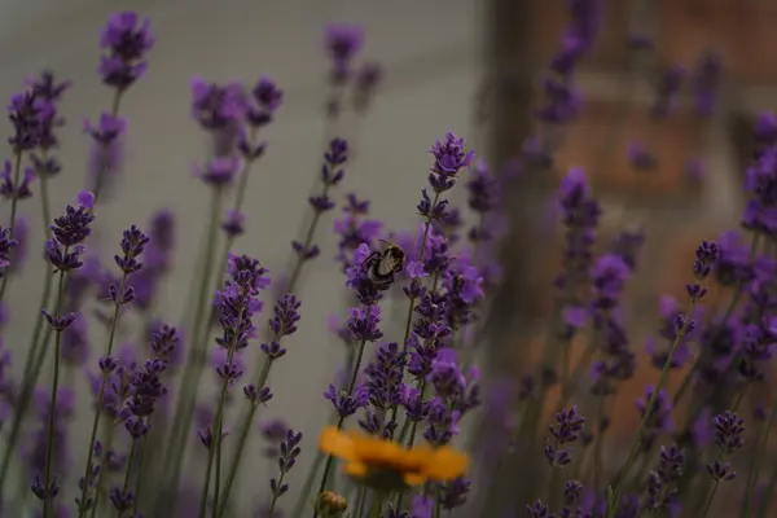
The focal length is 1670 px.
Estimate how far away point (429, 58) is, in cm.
133.7
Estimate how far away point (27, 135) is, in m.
0.773
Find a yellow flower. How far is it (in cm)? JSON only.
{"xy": [391, 460], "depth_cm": 60.5}
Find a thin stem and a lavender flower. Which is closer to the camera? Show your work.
Thin stem: at (197, 349), depth ≈ 91.6 cm
Lavender flower: at (285, 466), depth ≈ 70.1 cm
Compare the depths: 70.1 < 91.6
Answer: lavender flower
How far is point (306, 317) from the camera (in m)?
1.318
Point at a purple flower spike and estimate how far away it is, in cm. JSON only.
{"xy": [124, 49], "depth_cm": 83.7}
